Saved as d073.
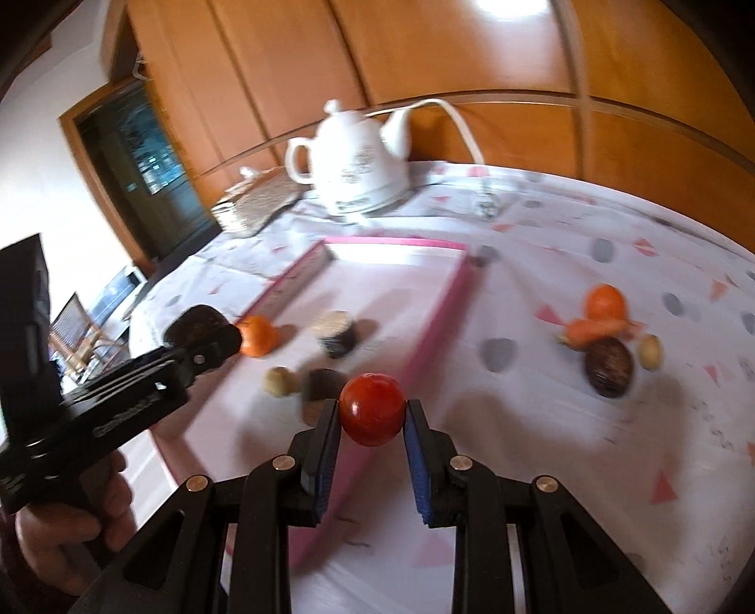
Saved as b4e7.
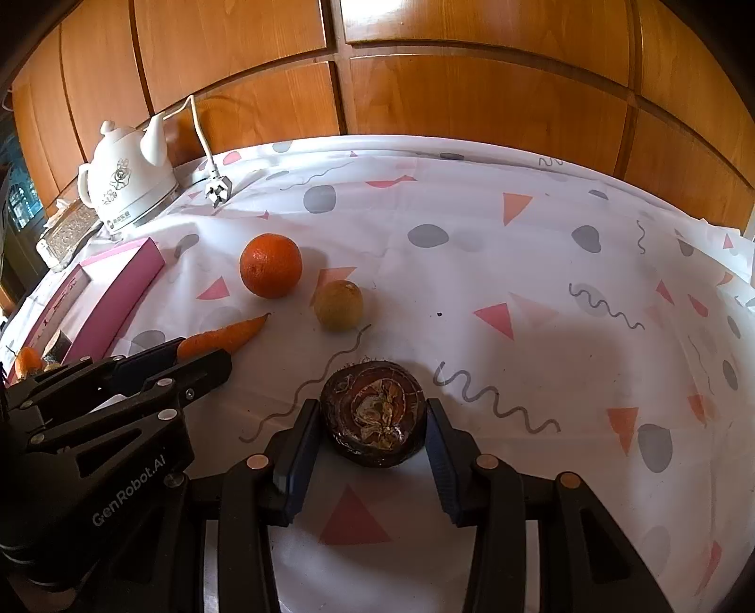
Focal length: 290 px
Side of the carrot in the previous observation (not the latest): right.
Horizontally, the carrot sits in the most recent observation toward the left.
